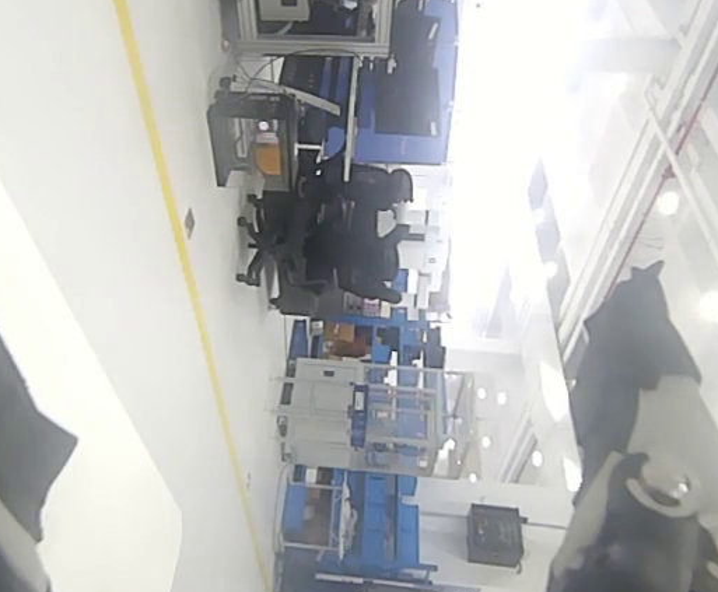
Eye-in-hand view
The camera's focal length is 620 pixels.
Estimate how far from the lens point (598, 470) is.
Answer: The depth at point (598, 470) is 0.10 meters.
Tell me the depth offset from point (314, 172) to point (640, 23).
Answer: Along the viewing axis, point (640, 23) lies beyond point (314, 172) by 2.31 meters.
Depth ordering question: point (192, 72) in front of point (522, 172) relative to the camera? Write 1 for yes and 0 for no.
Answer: 1
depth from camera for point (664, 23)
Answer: Measured from the camera, point (664, 23) is 6.06 meters away.
